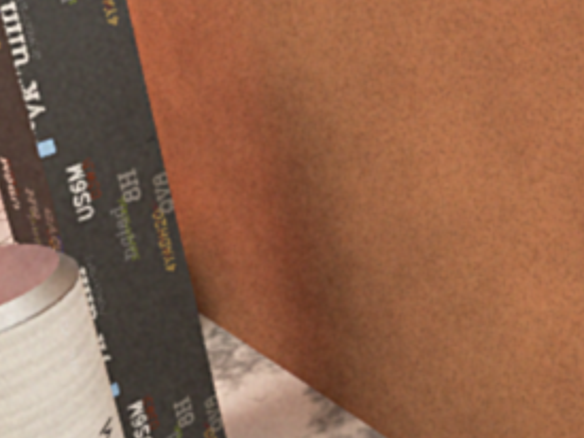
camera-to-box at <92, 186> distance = 33.1 cm.
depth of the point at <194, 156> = 46.9 cm.
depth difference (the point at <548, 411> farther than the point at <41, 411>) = 4.2 cm.
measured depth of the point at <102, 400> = 27.6 cm.
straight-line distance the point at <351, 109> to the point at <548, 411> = 11.8 cm.
